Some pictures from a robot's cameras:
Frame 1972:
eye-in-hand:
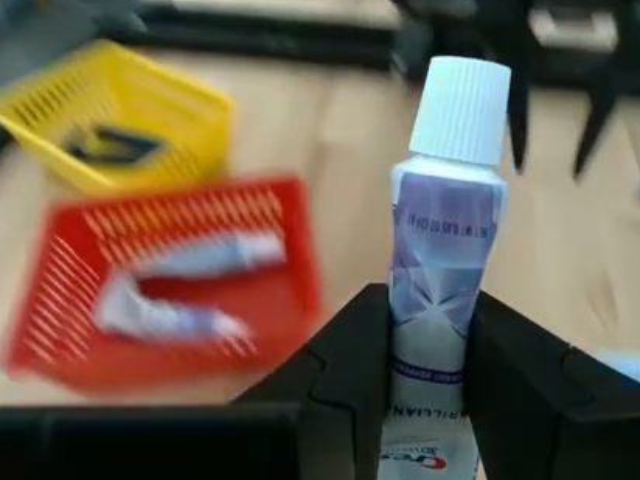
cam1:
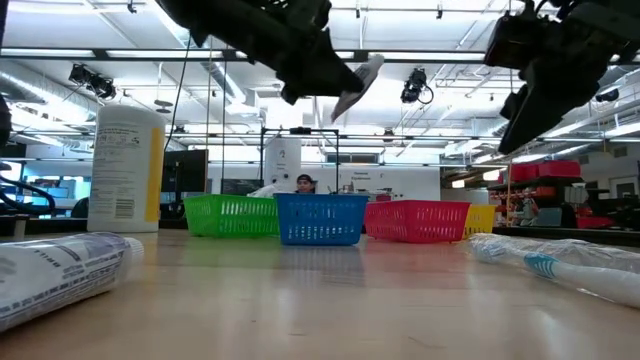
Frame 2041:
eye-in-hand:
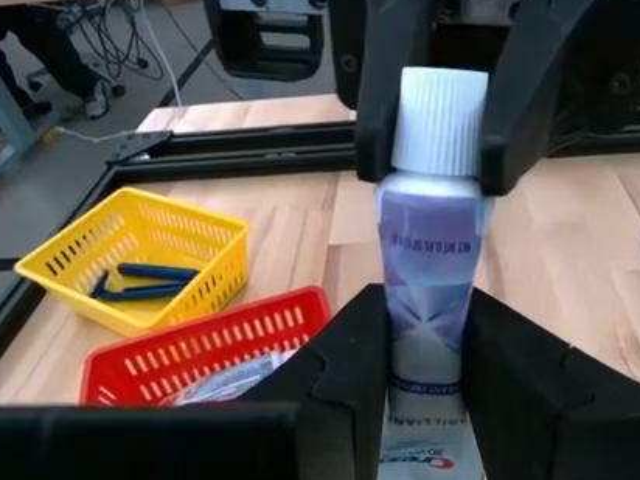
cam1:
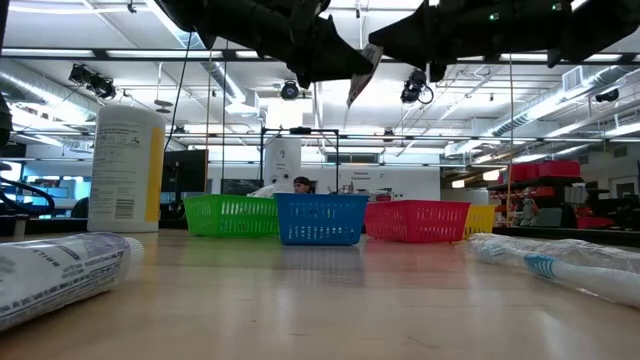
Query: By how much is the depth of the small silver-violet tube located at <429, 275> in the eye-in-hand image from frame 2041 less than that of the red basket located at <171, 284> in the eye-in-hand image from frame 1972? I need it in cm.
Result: 23.5 centimetres.
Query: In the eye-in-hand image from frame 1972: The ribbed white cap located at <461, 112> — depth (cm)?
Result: ~8.5 centimetres.
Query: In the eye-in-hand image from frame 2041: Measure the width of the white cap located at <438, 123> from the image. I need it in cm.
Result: ~1.4 centimetres.
